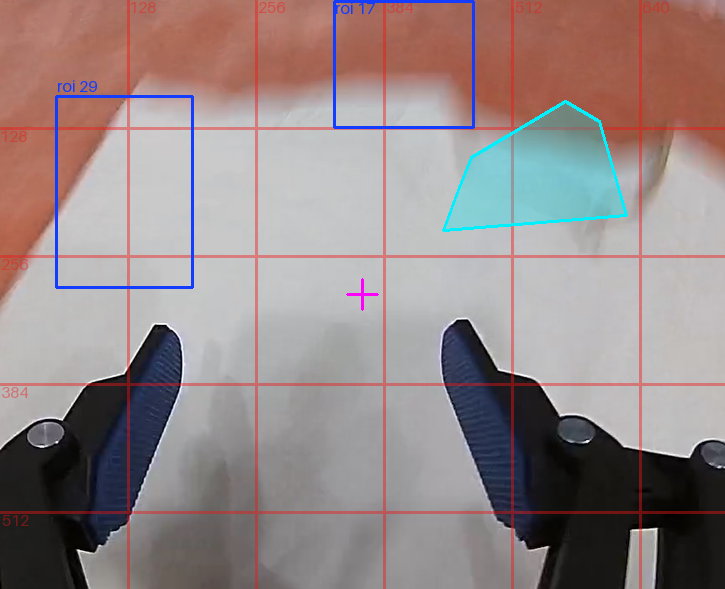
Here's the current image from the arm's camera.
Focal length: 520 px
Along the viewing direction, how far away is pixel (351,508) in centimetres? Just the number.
15.5
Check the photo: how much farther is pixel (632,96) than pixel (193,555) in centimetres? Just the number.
28.3
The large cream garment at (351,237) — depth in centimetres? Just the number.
22.1
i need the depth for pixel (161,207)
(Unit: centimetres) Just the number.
20.8
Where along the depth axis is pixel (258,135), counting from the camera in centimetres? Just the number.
24.6
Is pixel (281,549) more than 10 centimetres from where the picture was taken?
yes
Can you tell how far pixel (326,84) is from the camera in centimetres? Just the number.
33.5
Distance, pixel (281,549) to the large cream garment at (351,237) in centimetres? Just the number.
13.0
